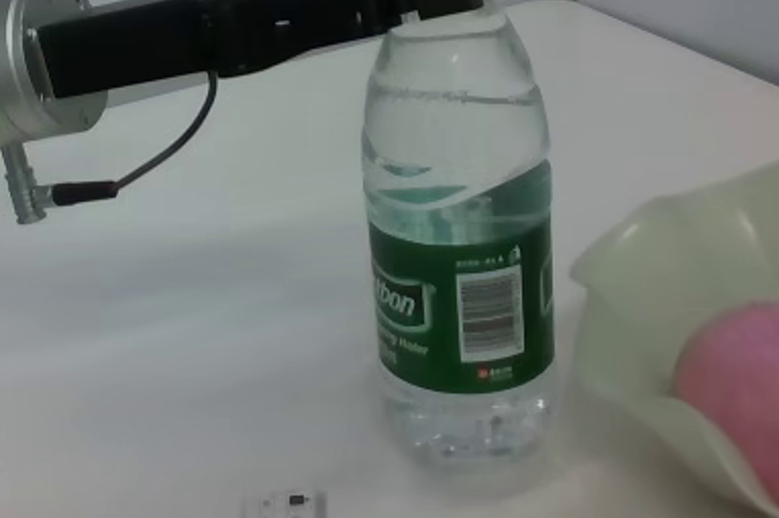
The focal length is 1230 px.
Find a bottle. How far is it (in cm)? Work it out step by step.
Position in the image: (455, 135)
Edges: (366, 188), (549, 184)
Span in the image = √((549 - 366)² + (188 - 184)²) = 183 px
Real span ≈ 5.7 cm
Depth = focal length · real span / span in the image = 1230 · 5.7 / 183 = 38.3 cm
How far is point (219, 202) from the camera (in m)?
0.658
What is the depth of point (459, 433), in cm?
40.6
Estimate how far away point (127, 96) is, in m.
0.835
